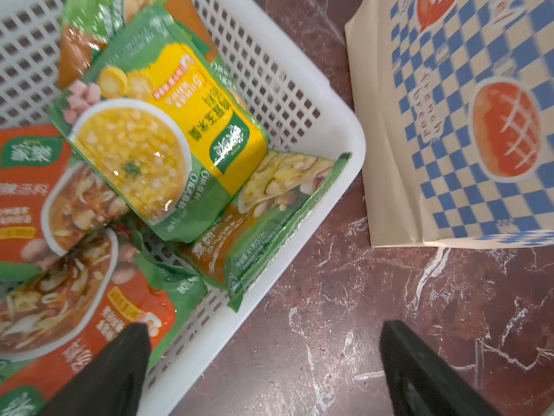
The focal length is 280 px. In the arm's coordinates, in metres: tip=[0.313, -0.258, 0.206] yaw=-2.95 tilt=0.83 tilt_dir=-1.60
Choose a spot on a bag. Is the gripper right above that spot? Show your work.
Bag: at (514, 97)
Where the gripper would land: (235, 311)
Offset right in the image ≈ 0.139 m
Offset up in the image ≈ 0.103 m
Image right, in the arm's axes = (cos(yaw), sin(yaw)) = (cos(-2.95), sin(-2.95)) = (-0.982, -0.190)
Image up, in the arm's axes = (-sin(yaw), cos(yaw)) = (0.190, -0.982)
Move = offset right · image right + offset up · image up = 0.139 · (-0.982, -0.190) + 0.103 · (0.190, -0.982) = (-0.117, -0.128) m
Goal = tip + move = (0.313, -0.258) + (-0.117, -0.128) = (0.196, -0.386) m
Distance to move = √((-0.117)² + (-0.128)²) = 0.173 m
Lined up (within 0.02 m)? 0.173 ≥ 0.02, so no
